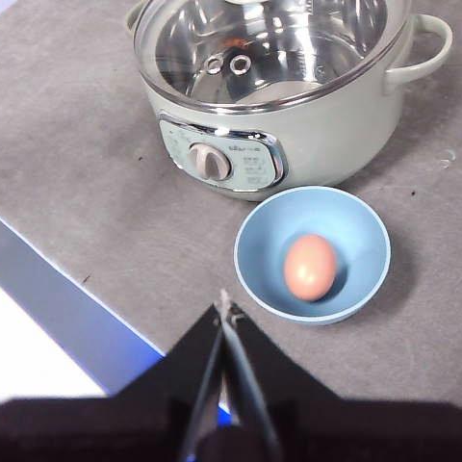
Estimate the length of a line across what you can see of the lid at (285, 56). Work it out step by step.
Real span ~ 20.4 cm
Opposite edges: (137, 56), (380, 56)
Apparent span = 380 - 137 = 243 px
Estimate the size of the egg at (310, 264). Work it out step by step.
Real span ~ 5.6 cm
Opposite edges: (299, 298), (320, 236)
Apparent span = sqrt((320 - 299)**2 + (298 - 236)**2) = 65 px
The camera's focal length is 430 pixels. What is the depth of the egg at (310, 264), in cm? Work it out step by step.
Depth = focal length * real span / apparent span = 430 * 5.6 / 65 = 37.0 cm
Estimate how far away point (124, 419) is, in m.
0.054
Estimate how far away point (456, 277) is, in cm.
36.3
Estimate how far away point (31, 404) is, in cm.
5.6
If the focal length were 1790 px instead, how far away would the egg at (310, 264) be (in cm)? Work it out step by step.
Depth = focal length * real span / apparent span = 1790 * 5.6 / 65 = 154.2 cm
